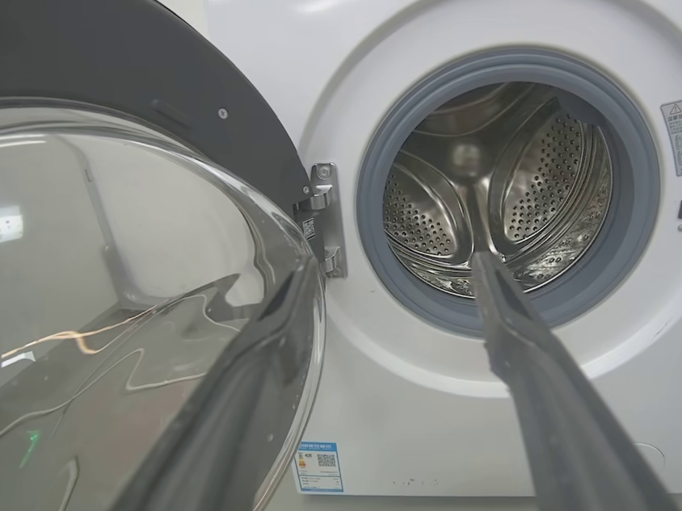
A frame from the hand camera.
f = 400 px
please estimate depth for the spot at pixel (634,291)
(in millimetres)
439 mm
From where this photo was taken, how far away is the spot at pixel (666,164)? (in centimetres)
37.7 cm
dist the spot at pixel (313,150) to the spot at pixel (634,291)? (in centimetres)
42.1 cm
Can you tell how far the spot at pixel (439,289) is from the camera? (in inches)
20.7 in
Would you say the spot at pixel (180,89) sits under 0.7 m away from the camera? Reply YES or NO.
YES
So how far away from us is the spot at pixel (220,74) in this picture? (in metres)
0.310 m
